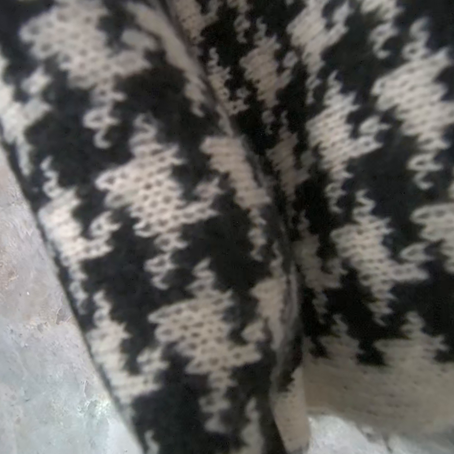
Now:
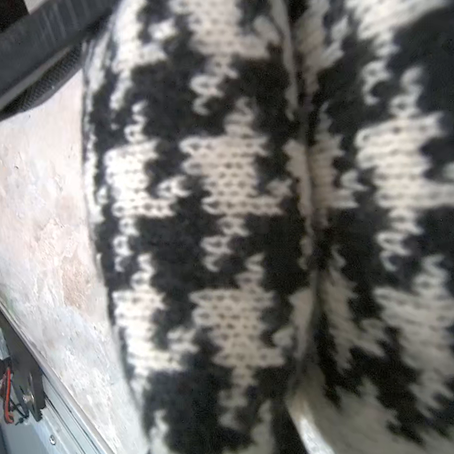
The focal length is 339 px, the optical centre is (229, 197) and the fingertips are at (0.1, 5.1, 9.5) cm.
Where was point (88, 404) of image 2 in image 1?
out of view
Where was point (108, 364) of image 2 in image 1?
[26, 375]
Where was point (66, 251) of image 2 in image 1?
out of view
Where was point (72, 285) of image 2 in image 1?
out of view
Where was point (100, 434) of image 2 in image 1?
out of view
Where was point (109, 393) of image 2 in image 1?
[20, 414]
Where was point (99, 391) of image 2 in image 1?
[3, 414]
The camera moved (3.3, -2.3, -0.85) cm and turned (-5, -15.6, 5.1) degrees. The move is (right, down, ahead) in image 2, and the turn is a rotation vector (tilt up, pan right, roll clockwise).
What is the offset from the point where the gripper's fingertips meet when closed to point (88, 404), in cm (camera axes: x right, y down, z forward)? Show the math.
Match in image 1: out of view, so can't triangulate
Estimated depth ≈ 28.6 cm
Right of the camera ≈ -11.9 cm
Down from the camera ≈ 16.3 cm
From the fingertips = (right, down, depth) - fingertips = (-11.9, 16.3, 28.6) - (0.1, 5.1, 9.5) = (-12.0, 11.2, 19.1) cm
If I closed now, would that point be between the fingertips? no
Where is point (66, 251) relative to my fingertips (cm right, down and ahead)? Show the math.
Match in image 1: out of view, so can't triangulate
Estimated depth ≈ 25.6 cm
Right of the camera ≈ -12.3 cm
Down from the camera ≈ 3.8 cm
From the fingertips = (right, down, depth) - fingertips = (-12.3, 3.8, 25.6) - (0.1, 5.1, 9.5) = (-12.4, -1.3, 16.1) cm
If I closed now, would that point be between the fingertips? no
